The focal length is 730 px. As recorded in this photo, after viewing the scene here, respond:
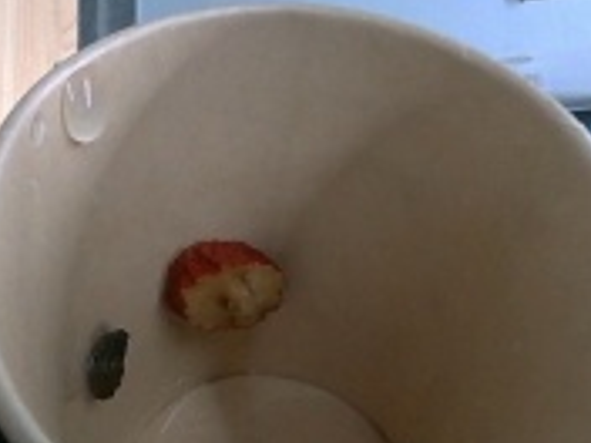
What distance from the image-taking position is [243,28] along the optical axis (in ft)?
0.31

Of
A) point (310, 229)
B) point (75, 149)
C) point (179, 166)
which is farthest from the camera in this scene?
point (310, 229)

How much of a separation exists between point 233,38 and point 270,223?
0.04 meters

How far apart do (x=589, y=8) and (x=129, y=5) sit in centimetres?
96.5

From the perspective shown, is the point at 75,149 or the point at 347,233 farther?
the point at 347,233

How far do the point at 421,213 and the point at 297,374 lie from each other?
0.06 metres

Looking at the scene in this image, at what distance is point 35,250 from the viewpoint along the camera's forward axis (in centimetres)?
8.4

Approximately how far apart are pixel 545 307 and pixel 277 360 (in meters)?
0.08

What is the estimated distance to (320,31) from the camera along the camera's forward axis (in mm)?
96

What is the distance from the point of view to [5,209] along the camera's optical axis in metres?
0.07

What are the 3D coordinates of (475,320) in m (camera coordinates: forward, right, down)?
(0.105, 0.025, 0.014)

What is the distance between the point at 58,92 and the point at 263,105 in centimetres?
3.5

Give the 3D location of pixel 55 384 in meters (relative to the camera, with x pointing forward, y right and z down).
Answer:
(0.090, -0.031, 0.021)

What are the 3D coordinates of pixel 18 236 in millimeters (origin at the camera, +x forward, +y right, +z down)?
(78, -31, 2)

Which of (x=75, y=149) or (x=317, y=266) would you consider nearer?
(x=75, y=149)

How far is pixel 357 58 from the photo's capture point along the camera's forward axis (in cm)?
9.9

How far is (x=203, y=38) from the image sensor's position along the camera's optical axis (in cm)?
9.3

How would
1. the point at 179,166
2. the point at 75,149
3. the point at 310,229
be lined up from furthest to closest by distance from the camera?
the point at 310,229
the point at 179,166
the point at 75,149

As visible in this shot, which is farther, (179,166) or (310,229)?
(310,229)

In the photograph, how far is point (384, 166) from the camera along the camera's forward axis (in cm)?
11.4

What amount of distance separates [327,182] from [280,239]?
0.02m

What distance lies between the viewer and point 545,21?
137.7 cm

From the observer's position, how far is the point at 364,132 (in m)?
0.11
